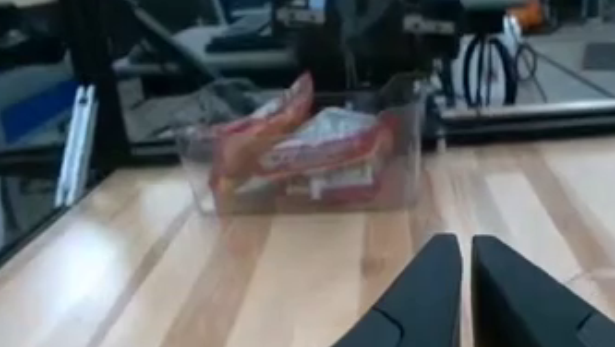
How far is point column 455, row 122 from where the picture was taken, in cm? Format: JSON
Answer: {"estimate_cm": 81.6}
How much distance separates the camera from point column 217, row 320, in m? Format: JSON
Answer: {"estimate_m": 0.454}
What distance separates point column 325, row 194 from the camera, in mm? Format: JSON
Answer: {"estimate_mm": 612}
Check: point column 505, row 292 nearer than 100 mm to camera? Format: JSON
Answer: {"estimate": true}
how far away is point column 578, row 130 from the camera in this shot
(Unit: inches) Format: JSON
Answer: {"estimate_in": 29.3}
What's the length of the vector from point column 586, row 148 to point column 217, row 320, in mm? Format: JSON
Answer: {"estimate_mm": 501}
